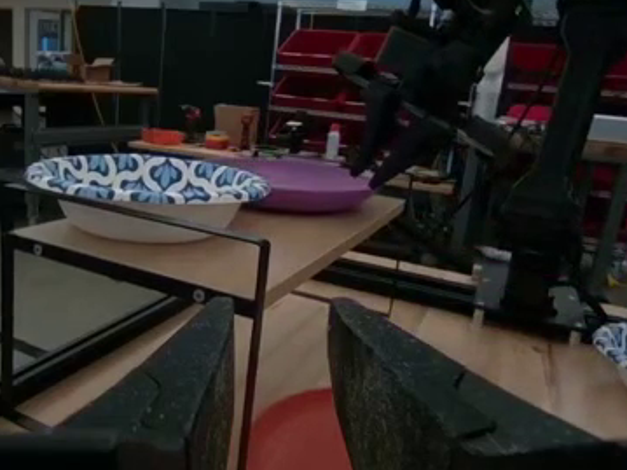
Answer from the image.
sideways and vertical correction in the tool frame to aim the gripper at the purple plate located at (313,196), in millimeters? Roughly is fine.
It's 56 millimeters to the right and 90 millimeters down in the gripper's frame.
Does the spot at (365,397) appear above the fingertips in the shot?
No.
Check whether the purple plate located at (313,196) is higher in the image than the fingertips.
Yes.
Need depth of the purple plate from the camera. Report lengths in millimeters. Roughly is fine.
509 millimeters, roughly.
